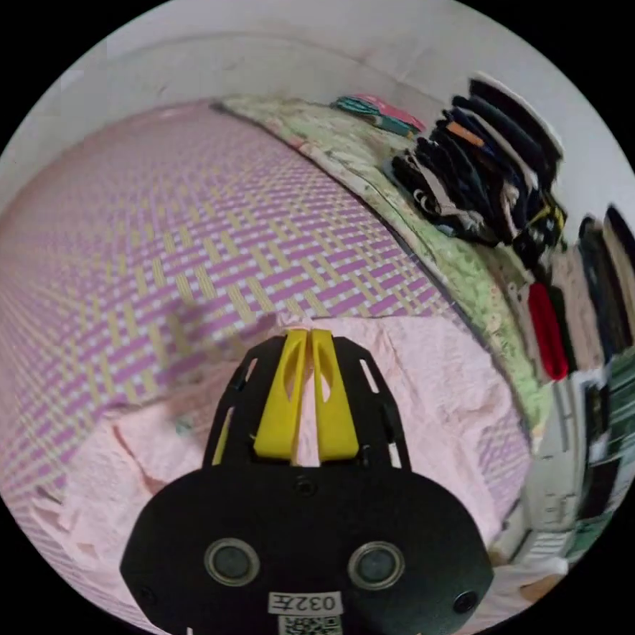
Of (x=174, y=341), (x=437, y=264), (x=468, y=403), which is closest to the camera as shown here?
(x=174, y=341)

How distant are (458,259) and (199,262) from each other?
0.434m

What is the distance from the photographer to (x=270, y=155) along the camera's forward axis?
0.378 meters

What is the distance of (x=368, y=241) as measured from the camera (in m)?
0.315

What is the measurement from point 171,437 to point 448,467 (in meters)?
0.311

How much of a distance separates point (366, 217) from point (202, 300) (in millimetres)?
315

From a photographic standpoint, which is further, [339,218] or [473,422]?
[339,218]

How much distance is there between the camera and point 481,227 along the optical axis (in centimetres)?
34.1

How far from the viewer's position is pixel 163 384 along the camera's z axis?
14.6 centimetres

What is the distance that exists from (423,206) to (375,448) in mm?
452

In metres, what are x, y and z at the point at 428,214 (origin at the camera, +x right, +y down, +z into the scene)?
(0.230, -0.216, 0.354)

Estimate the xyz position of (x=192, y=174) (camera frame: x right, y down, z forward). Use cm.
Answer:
(-23.4, -27.4, 28.4)

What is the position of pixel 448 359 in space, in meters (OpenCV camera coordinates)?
(0.192, 0.059, 0.254)

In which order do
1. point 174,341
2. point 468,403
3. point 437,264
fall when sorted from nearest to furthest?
point 174,341, point 468,403, point 437,264

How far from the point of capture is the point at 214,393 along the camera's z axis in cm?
15.7

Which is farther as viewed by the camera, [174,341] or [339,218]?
[339,218]

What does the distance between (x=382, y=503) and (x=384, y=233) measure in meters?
0.382

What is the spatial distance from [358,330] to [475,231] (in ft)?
1.272

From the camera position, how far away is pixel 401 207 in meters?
0.350

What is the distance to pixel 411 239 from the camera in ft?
1.091

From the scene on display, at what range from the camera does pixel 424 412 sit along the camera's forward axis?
0.676 feet

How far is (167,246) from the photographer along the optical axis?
20.7cm

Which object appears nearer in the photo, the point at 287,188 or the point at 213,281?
the point at 213,281
